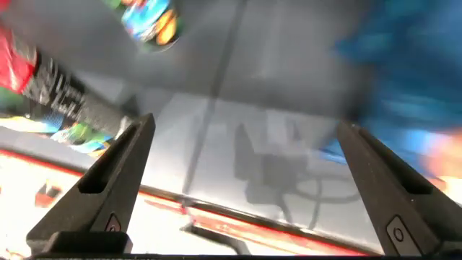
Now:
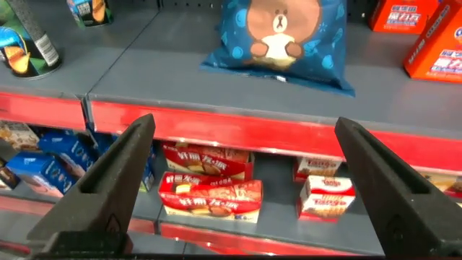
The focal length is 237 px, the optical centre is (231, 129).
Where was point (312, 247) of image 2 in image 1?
out of view
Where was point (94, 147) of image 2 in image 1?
hidden
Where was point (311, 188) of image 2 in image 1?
hidden
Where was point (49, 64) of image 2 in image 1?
hidden
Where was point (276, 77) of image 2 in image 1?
hidden
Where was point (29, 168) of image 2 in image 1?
hidden
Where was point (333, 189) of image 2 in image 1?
hidden
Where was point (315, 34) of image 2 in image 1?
out of view
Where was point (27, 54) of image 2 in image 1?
hidden
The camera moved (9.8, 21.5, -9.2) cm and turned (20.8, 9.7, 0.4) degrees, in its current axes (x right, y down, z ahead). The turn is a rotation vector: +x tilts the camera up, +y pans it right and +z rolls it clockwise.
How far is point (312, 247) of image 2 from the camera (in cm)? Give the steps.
In image 1: out of view, so can't triangulate
Estimated depth ~ 52.7 cm
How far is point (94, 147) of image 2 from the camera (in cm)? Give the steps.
In image 1: hidden, so can't triangulate
Estimated depth ~ 65.7 cm
